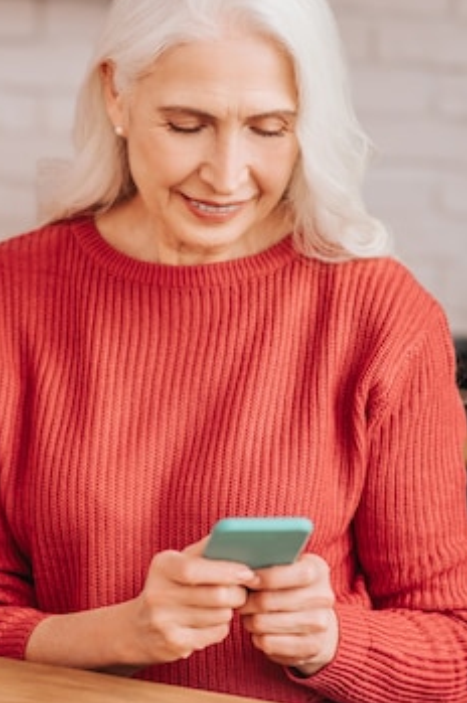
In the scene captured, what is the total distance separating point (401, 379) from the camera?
196 cm

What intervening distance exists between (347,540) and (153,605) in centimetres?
37

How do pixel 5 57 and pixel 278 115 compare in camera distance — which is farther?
pixel 5 57

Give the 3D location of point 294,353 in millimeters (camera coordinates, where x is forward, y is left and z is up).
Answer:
(2010, -66, -2)

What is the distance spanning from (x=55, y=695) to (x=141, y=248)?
26.0 inches

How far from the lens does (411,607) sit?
1908 mm

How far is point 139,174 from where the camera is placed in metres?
2.01

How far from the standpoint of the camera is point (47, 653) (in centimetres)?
180

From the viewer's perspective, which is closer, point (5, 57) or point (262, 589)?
point (262, 589)

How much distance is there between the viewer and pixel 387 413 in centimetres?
195

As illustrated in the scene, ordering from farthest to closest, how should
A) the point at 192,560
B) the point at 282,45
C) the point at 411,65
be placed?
1. the point at 411,65
2. the point at 282,45
3. the point at 192,560

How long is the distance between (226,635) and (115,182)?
0.59 m

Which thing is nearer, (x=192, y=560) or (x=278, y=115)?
(x=192, y=560)

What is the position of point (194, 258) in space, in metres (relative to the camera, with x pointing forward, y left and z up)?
(2.08, 0.04, 0.10)

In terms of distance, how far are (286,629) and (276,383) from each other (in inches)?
14.6

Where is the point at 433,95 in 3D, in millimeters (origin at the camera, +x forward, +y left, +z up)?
(3476, -372, 475)

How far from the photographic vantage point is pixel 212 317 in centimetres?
203

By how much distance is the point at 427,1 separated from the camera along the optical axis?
345 cm

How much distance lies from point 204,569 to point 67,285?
0.56 m

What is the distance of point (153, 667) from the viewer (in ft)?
6.28

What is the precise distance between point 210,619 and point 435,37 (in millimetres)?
2020

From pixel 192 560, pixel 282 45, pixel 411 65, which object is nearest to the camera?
pixel 192 560

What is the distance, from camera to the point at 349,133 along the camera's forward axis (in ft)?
6.56
